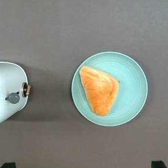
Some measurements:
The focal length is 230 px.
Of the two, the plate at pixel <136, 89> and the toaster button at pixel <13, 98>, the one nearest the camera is the toaster button.
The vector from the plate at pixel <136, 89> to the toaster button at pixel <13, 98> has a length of 12.1 inches.
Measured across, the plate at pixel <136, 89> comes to 7.9 inches.
